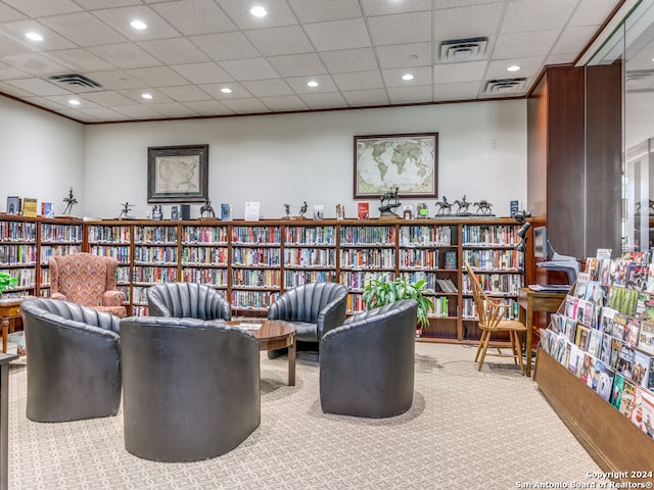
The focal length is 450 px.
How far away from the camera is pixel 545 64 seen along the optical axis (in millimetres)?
5121

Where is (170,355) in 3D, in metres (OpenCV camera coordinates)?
(-0.90, 0.64, 2.56)

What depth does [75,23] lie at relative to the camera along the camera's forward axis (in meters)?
4.19

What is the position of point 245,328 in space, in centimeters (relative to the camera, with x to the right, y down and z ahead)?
(-77, 79, 425)

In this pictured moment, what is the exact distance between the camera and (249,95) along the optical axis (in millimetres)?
6191

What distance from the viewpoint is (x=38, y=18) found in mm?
4090

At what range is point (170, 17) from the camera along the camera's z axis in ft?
13.3

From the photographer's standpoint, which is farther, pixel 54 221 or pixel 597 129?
pixel 54 221

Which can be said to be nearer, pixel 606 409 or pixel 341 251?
pixel 606 409

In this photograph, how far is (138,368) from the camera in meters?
2.62

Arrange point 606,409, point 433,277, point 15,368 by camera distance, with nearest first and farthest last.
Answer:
1. point 606,409
2. point 15,368
3. point 433,277

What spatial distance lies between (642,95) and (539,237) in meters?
1.93

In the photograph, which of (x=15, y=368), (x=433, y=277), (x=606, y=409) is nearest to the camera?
(x=606, y=409)

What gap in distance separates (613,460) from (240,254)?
5284 mm

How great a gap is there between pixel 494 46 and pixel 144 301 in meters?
5.92

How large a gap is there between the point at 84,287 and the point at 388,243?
4.17m

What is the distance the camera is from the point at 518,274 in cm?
591

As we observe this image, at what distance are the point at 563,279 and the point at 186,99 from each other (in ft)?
17.9

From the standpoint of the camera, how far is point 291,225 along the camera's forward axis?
6551mm

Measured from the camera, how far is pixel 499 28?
13.9 ft

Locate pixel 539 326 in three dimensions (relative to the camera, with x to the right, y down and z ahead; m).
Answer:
(2.60, 1.00, 5.48)

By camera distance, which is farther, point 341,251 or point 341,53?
point 341,251

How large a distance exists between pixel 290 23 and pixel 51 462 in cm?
390
